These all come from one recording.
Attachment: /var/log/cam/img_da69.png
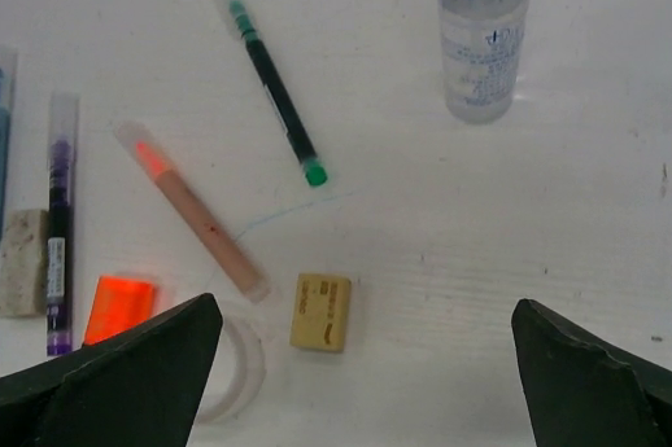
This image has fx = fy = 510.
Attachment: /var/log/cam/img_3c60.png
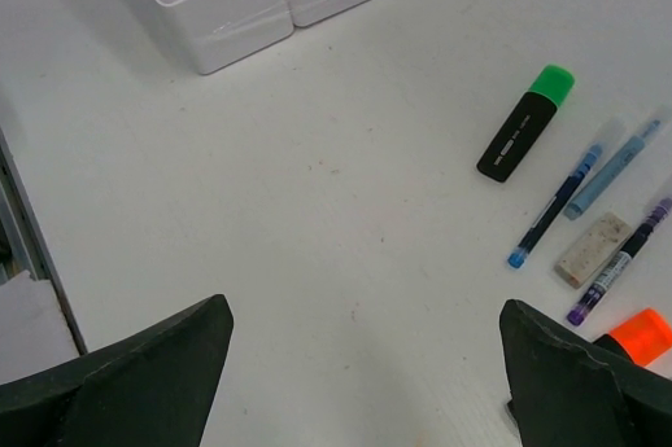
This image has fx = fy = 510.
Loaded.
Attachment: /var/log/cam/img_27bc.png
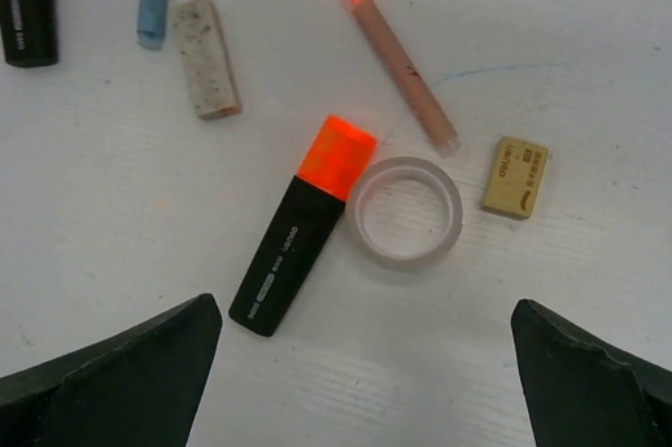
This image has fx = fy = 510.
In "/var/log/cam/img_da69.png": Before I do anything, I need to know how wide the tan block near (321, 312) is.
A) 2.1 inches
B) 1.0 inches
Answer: B
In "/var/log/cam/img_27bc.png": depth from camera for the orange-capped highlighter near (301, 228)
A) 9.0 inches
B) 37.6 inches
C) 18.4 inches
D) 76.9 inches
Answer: A
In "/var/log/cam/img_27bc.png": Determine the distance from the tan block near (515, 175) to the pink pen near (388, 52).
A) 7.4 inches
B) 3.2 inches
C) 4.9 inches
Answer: B
